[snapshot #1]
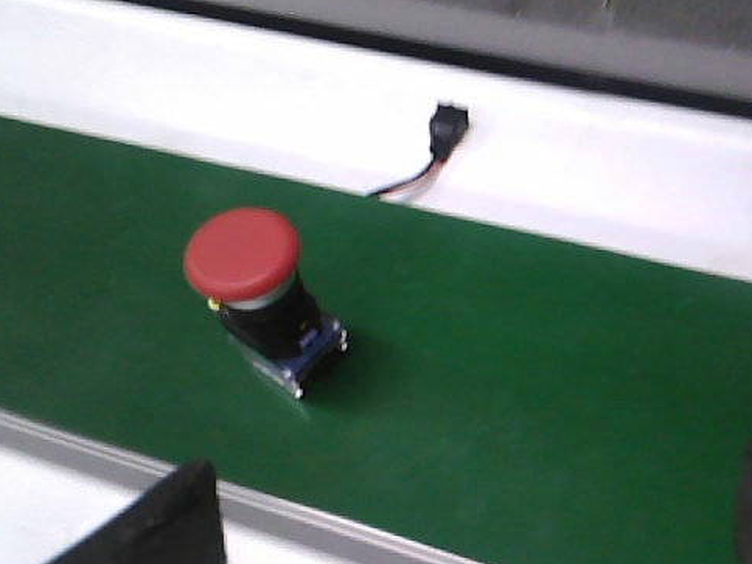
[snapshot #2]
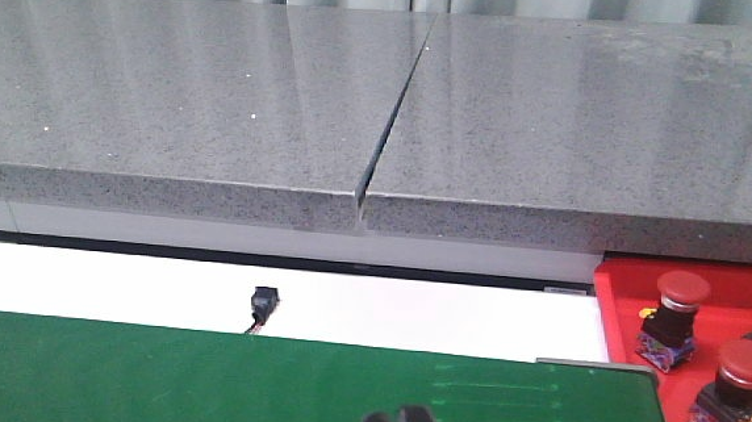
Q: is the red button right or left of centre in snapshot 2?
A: Right
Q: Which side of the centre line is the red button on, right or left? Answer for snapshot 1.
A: Left
